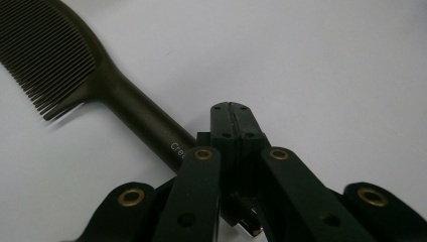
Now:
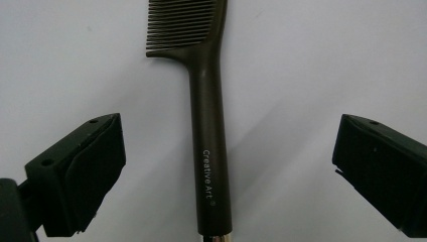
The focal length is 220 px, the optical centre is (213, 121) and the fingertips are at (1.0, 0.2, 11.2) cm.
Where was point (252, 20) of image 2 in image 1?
[162, 58]
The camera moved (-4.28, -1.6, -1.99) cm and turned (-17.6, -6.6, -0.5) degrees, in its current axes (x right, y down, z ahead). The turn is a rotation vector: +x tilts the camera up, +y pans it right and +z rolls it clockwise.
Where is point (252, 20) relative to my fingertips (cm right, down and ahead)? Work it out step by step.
Match in image 1: (162, 58)
Lens distortion: small
Corrected for the turn = (162, 58) rotated by (17.6, 6.6, 0.5) degrees = (184, -23)
Shift in x = 184 - 252 = -68 px
Pixels from centre = 184 - 213 = -29 px
Depth = (focal length * move right - pixels from centre * move ahead) / shift = (220 * (-4.28) - (-29) * (-1.99)) / (-68) = (-941.6 - 57.71) / (-68) = -999.31 / (-68) = 14.7 cm
Right of the camera = (x - centre x) * depth / focal length = (252 - 213) * 14.7 / 220 = 2.6 cm
Down from the camera = (y - centre y) * depth / focal length = (20 - 121) * 14.7 / 220 = -6.7 cm
From the fingertips = (right, down, depth) - fingertips = (2.6, -6.7, 14.7) - (1.0, 0.2, 11.2) = (1.6, -6.9, 3.5) cm
Would closing now pinch that exact spot? no
